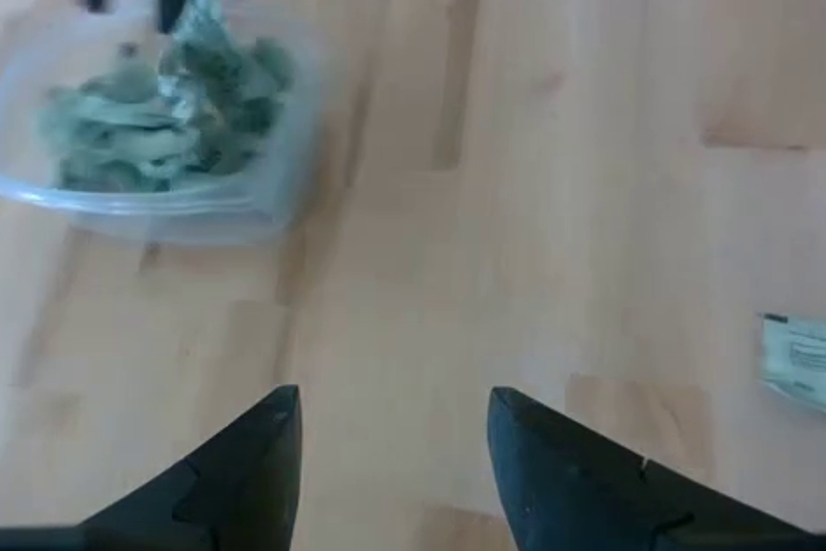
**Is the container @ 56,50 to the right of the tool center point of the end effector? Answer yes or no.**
no

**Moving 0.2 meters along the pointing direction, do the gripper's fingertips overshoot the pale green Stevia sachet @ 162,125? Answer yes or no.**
yes

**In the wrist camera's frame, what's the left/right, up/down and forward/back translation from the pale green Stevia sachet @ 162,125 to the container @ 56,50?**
left by 0.087 meters, up by 0.071 meters, forward by 0.086 meters

